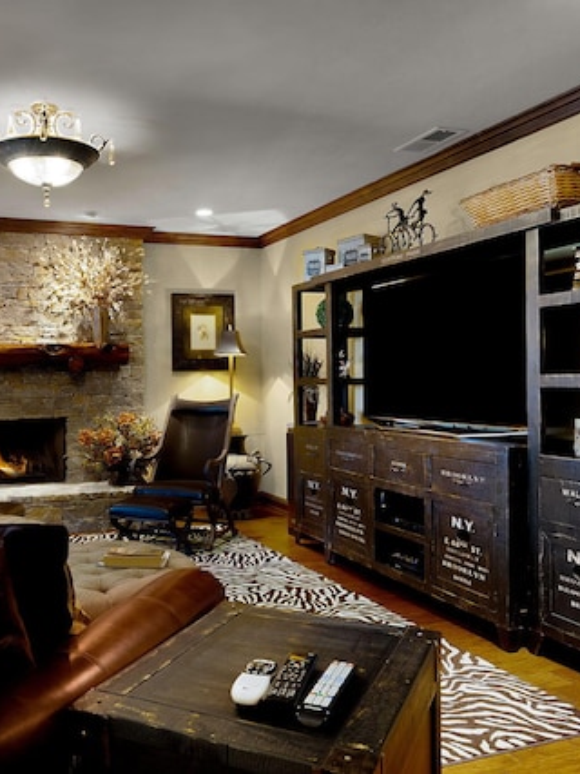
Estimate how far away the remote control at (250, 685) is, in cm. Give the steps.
Edge pixels: (261, 658), (242, 707)
Physical size across the view: about 9.5 cm
Apparent size = sqrt((261 - 242)^2 + (707 - 658)^2) = 53 px
Focal length: about 720 px
Distance = focal length * physical size / apparent size = 720 * 9.5 / 53 = 129.1 cm
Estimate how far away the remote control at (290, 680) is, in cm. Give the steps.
Edge pixels: (301, 654), (280, 705)
Physical size across the view: about 10.0 cm
Apparent size = sqrt((301 - 280)^2 + (705 - 654)^2) = 55 px
Distance = focal length * physical size / apparent size = 720 * 10.0 / 55 = 130.9 cm
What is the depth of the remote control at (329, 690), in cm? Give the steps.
Edge pixels: (348, 661), (304, 726)
Physical size across the view: about 13.5 cm
Apparent size = sqrt((348 - 304)^2 + (726 - 661)^2) = 78 px
Distance = focal length * physical size / apparent size = 720 * 13.5 / 78 = 124.6 cm
